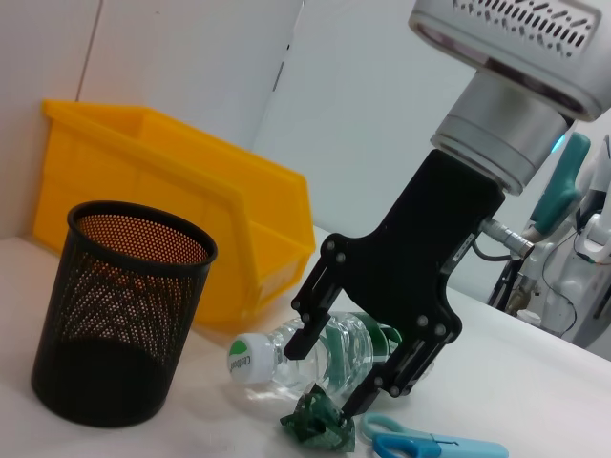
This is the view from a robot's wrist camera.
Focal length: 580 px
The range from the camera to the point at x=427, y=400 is 48.2 centimetres.
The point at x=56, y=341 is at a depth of 31.5 centimetres.
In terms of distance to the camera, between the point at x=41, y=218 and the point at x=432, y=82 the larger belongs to the point at x=432, y=82.
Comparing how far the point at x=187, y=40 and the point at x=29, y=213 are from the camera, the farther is the point at x=187, y=40.
